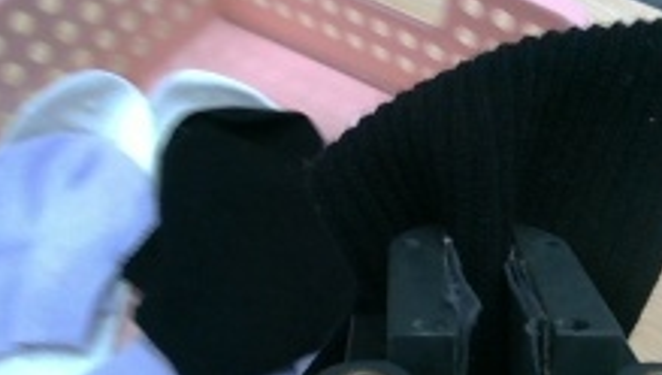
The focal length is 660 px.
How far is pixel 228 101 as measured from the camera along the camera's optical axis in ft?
1.082

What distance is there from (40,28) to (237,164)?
0.099m

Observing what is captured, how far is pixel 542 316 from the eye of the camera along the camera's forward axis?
0.250ft

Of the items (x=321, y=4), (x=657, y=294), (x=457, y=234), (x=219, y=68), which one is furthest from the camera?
(x=219, y=68)

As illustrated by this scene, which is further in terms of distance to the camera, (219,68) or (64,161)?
(219,68)

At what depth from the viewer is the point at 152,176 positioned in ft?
1.023

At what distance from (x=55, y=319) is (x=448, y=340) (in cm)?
23.3

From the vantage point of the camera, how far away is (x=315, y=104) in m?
0.344

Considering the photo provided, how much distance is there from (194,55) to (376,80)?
0.100 metres

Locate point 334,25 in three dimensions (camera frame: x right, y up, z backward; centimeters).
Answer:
(0.3, 8.1, -34.0)

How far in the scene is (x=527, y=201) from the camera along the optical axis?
0.369 ft

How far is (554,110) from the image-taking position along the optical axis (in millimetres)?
111

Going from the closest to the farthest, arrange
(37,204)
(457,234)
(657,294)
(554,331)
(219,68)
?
1. (554,331)
2. (457,234)
3. (657,294)
4. (37,204)
5. (219,68)

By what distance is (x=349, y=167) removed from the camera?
11.7cm

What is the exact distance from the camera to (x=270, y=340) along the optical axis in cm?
24.7

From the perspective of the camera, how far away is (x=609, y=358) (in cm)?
7.0

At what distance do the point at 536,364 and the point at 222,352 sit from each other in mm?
192

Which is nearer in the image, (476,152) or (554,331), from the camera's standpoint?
(554,331)

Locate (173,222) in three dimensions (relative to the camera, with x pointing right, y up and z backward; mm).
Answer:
(-65, -15, -286)

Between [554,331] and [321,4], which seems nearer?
[554,331]

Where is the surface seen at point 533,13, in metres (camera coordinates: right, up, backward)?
(0.082, 0.070, -0.262)

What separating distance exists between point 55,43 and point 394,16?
0.149 m

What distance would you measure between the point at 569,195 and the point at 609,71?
0.022 m
